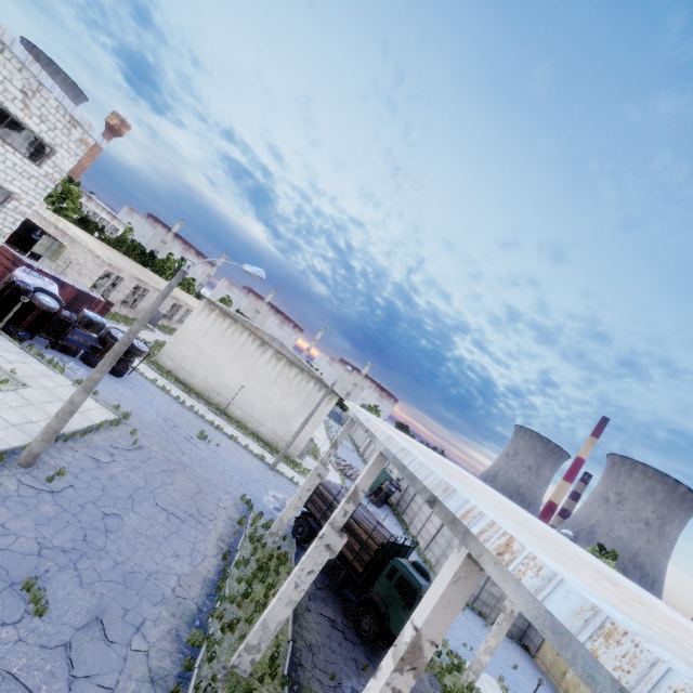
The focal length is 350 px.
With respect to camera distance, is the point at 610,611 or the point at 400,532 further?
the point at 400,532

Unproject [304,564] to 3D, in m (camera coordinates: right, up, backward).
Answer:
(-1.28, -6.68, -10.60)

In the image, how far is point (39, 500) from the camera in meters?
11.0

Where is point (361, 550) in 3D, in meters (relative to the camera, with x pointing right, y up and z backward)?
(0.73, -10.18, -17.28)

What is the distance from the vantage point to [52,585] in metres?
8.95

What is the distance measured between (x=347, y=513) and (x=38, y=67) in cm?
1891

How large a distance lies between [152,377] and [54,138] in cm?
1870

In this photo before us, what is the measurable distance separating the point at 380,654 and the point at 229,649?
837 cm

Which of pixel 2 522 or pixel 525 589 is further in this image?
pixel 2 522

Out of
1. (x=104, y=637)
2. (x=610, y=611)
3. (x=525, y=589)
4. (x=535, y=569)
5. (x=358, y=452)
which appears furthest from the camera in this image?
(x=358, y=452)

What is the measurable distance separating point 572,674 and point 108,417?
37077mm

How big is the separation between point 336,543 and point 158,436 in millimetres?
14291

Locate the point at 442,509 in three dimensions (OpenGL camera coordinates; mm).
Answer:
(1632, -2776, -5902)

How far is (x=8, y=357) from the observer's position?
17.1 meters

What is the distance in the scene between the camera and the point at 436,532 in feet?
118

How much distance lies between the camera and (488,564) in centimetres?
435

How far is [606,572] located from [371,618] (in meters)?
12.5

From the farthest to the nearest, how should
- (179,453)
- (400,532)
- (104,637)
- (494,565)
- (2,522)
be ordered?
1. (400,532)
2. (179,453)
3. (2,522)
4. (104,637)
5. (494,565)

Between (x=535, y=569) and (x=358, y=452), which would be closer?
(x=535, y=569)

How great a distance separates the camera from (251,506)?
1967cm

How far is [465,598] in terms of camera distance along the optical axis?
199 inches

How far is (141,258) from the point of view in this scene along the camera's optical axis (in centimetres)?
7144

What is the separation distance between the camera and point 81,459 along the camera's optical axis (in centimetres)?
1406
